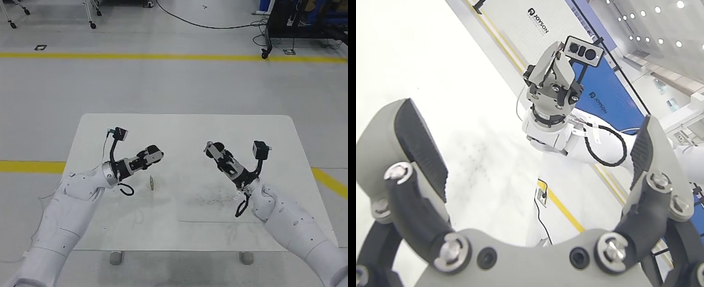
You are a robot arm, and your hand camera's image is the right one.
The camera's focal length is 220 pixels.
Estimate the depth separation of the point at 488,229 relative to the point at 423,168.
0.280 m.

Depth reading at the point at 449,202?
0.328 m.

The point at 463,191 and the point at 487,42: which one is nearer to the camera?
The point at 463,191.

